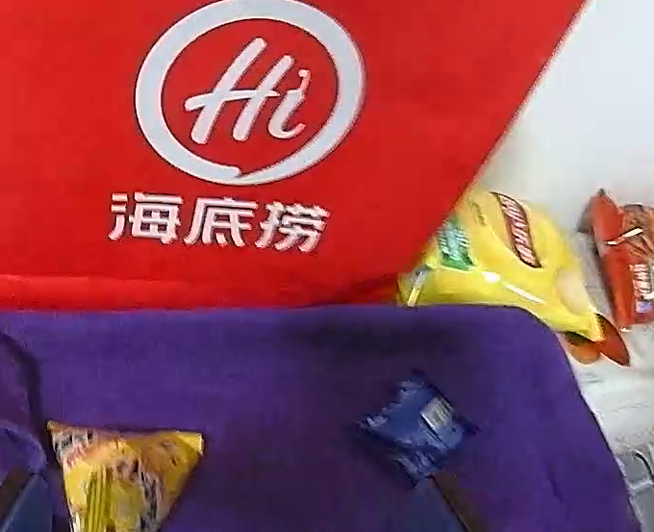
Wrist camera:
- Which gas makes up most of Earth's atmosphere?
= Nitrogen makes up most of Earth's atmosphere.
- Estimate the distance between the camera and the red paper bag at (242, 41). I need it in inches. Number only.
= 7.4
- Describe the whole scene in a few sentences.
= A large red item with a white logo lies across the top of the scene, beside a purple cloth. A small blue packet and a yellow patterned packet sit on the cloth. To the right, a yellow bag and a red packet rest on a pale surface.
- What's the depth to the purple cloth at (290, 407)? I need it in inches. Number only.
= 11.8
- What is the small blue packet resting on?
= The small blue packet is resting on a purple cloth.
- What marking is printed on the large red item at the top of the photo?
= It has a white speech-bubble ring with "Hi" inside it, above white Chinese characters.
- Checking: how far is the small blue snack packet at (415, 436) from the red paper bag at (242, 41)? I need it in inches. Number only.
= 8.3
